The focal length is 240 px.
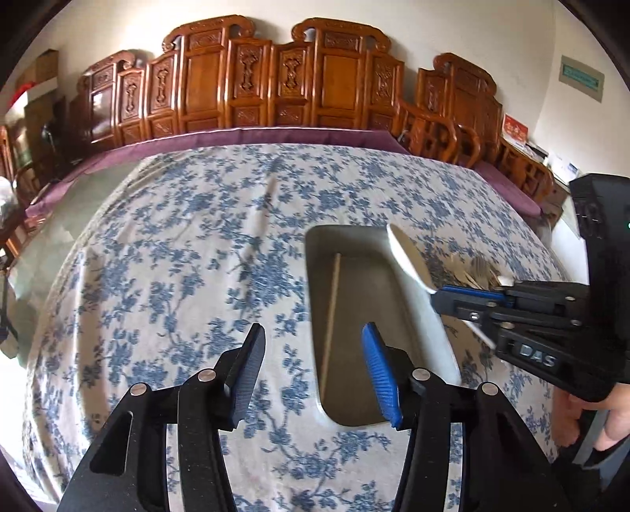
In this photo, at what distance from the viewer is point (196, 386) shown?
0.069 metres

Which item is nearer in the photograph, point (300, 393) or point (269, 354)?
point (300, 393)

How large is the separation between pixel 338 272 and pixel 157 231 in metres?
0.284

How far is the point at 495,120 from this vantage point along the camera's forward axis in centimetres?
105.8

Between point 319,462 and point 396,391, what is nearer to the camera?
point 396,391

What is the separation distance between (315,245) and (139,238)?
28.0 centimetres

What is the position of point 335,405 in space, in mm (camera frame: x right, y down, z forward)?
(19, 122, 191)

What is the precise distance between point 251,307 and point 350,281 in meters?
0.119

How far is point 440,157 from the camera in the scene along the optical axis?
0.798m

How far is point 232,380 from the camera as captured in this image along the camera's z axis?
0.077 metres

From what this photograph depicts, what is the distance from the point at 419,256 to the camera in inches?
7.35

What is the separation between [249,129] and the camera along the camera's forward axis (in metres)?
0.989

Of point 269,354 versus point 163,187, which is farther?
point 163,187

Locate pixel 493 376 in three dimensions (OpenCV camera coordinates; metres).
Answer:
(0.216, 0.131, 0.212)

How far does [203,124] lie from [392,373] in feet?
4.453

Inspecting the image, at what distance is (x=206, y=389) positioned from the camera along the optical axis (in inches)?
2.71

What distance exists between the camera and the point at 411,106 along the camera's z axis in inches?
36.02

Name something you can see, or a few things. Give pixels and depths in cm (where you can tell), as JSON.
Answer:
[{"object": "chopstick", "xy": [331, 319], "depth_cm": 25.2}, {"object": "flowered tablecloth", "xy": [177, 276], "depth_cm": 27.1}, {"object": "grey tray", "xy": [315, 299]}]
